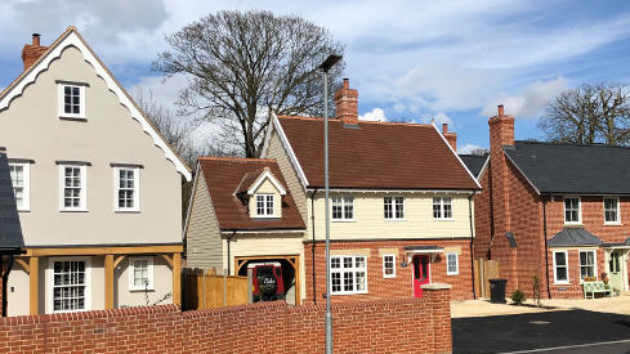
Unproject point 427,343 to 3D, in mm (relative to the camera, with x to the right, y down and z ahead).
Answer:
(2991, 4434, 17639)

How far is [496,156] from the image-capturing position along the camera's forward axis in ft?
121

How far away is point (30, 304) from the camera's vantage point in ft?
75.3

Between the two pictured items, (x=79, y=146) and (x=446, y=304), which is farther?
(x=79, y=146)

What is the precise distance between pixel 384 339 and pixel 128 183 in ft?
42.8

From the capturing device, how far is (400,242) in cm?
3287

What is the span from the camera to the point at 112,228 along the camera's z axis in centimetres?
2490

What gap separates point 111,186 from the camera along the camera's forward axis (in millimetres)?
25145

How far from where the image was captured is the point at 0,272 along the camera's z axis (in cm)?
1321

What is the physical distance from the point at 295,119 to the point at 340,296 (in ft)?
32.0

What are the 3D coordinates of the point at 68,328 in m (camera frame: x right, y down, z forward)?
(-4.55, 2.81, 12.30)

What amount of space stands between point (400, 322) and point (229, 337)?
5005 millimetres

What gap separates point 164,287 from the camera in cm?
2617

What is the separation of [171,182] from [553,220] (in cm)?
1983

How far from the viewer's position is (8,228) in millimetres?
13202

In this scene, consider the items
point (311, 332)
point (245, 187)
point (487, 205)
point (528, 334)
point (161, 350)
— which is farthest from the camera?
point (487, 205)

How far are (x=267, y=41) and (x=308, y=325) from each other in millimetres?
30017

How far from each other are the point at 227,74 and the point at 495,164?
58.6ft

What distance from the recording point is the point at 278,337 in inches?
607

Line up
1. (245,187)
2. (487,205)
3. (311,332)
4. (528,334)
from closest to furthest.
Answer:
(311,332) → (528,334) → (245,187) → (487,205)

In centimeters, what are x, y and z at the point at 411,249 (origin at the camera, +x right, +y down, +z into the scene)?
(479, 358, 3280)

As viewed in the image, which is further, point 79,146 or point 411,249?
point 411,249

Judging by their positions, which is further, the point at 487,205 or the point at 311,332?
the point at 487,205
